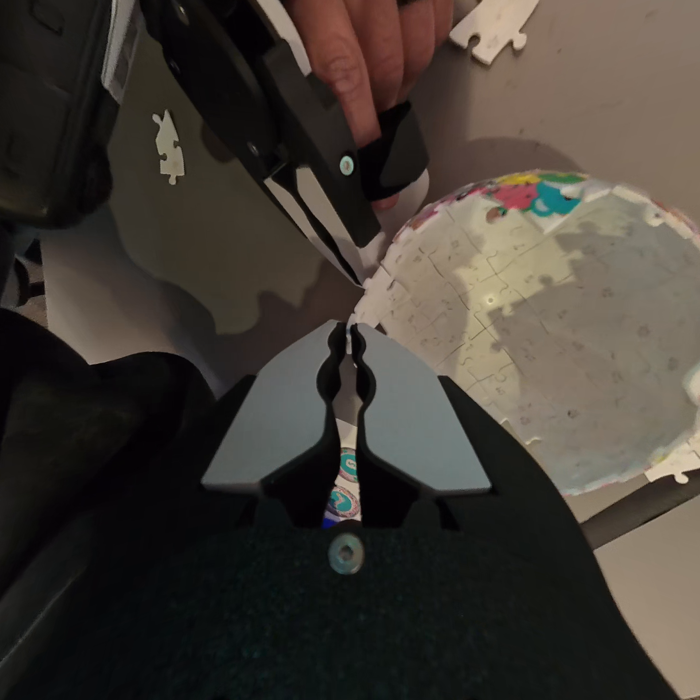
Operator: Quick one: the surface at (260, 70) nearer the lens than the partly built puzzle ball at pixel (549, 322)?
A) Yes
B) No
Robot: A
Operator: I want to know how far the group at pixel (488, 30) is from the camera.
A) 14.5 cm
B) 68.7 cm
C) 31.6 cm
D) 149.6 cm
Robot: A
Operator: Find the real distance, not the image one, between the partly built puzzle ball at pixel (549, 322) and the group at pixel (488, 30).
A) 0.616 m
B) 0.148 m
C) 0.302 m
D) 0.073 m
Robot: B
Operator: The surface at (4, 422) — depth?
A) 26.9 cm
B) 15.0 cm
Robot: B
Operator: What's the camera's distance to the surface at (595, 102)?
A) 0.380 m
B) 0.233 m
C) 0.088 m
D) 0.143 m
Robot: D
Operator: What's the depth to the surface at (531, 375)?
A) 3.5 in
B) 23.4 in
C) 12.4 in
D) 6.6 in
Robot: D
